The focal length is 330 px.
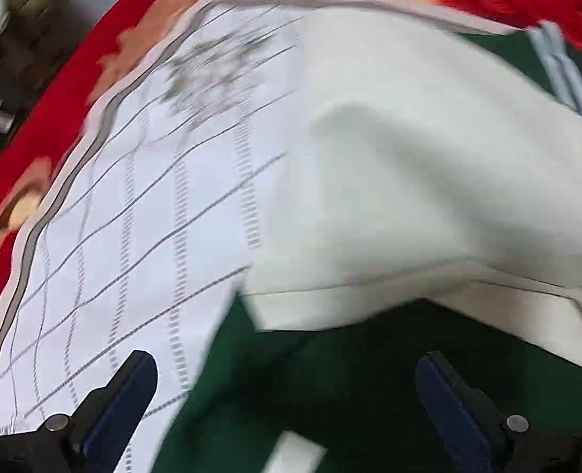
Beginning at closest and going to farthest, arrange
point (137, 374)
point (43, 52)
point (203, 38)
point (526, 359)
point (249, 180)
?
1. point (137, 374)
2. point (526, 359)
3. point (249, 180)
4. point (203, 38)
5. point (43, 52)

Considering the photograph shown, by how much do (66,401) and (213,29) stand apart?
0.43 m

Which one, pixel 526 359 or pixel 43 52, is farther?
pixel 43 52

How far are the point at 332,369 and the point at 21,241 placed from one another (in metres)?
0.36

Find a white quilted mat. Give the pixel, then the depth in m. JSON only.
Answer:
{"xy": [132, 196], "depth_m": 0.263}

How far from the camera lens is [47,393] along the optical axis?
0.21 m

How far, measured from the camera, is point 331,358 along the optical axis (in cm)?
15.9

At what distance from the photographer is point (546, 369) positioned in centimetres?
12.3

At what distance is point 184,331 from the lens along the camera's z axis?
0.21 m

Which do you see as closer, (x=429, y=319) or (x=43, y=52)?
(x=429, y=319)

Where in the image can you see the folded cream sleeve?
(443,174)

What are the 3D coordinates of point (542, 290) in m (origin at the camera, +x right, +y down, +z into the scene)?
(0.141, 0.028, 0.142)

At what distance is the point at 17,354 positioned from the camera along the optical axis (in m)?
0.23

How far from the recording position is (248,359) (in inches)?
6.47

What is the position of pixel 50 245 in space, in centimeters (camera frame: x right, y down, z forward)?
(-24.5, 0.5, 26.8)

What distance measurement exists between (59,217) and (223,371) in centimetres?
25.6

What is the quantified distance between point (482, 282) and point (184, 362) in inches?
7.50

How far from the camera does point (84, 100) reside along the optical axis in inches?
13.84

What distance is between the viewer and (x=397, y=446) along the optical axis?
0.13m
